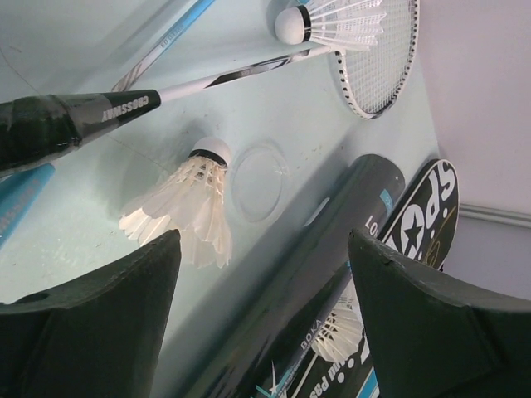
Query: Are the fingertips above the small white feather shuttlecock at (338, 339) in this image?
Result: yes
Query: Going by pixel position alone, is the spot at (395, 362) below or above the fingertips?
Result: below
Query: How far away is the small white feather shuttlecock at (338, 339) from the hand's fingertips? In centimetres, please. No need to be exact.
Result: 25
